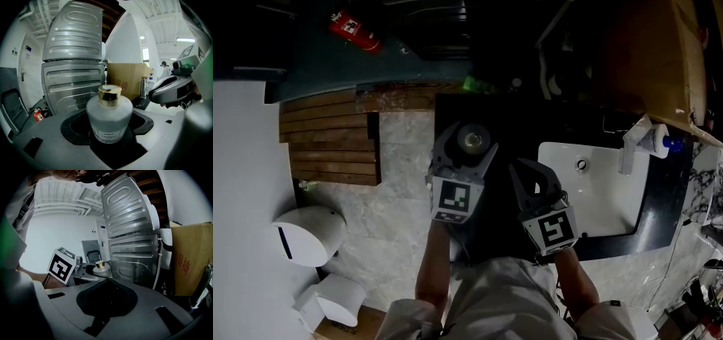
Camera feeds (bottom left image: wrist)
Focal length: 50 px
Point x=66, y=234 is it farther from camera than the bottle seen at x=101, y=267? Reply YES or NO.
YES
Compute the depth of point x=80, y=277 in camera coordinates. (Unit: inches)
4.4
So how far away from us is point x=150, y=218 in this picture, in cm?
25.4
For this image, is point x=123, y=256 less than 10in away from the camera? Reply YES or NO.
NO
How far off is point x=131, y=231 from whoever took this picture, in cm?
38.1
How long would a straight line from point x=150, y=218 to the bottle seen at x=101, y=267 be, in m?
0.460
